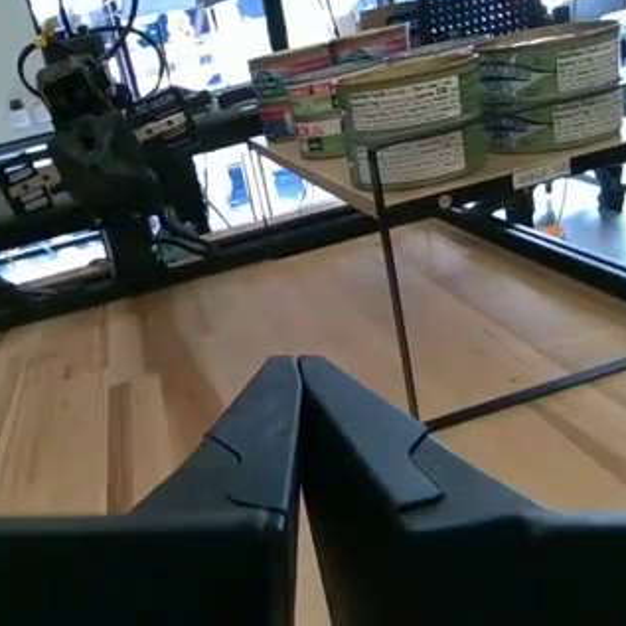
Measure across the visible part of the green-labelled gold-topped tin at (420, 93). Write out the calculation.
Actual span ≈ 7.3 cm
Edge pixels: (347, 115), (476, 77)
Span in the image = √((476 − 347)² + (115 − 77)²) = 134 px
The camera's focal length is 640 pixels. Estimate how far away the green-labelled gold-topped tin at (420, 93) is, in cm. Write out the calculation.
Distance from the camera = focal length × actual span / span in the image = 640 × 7.3 / 134 = 34.9 cm
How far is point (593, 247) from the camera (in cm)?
54.5
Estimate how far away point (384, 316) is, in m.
0.555
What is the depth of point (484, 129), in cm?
39.6
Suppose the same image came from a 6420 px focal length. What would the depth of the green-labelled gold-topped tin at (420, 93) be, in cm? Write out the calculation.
Distance from the camera = focal length × actual span / span in the image = 6420 × 7.3 / 134 = 349.7 cm
